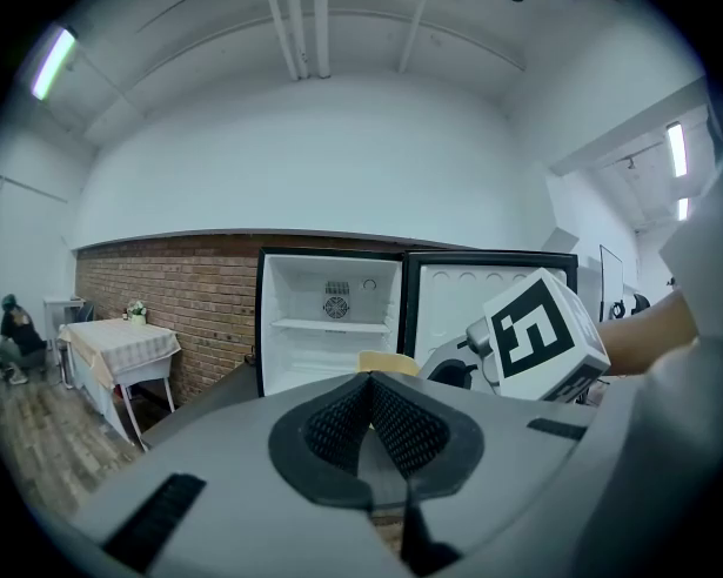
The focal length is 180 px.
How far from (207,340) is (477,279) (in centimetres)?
148.3

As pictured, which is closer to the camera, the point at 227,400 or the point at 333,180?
the point at 227,400

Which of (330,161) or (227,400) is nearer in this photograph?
(227,400)

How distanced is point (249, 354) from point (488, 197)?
6.139 ft

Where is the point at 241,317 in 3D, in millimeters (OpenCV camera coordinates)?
(-746, 179, 980)

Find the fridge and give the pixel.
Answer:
[332,326]

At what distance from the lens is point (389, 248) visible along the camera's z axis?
103.0 centimetres

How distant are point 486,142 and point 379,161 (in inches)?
38.86

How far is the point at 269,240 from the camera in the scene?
100.6 centimetres

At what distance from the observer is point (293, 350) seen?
66.8cm

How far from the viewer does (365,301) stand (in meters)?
0.69

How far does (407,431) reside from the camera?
70mm

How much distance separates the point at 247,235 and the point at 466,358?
125.2 centimetres

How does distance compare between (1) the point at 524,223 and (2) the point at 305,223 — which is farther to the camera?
(1) the point at 524,223

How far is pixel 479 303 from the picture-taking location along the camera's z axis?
36.0 cm

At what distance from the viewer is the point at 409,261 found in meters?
0.43

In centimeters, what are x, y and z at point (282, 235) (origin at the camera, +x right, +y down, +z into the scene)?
(-48.0, -32.6, 100.8)

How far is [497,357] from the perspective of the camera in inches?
4.17
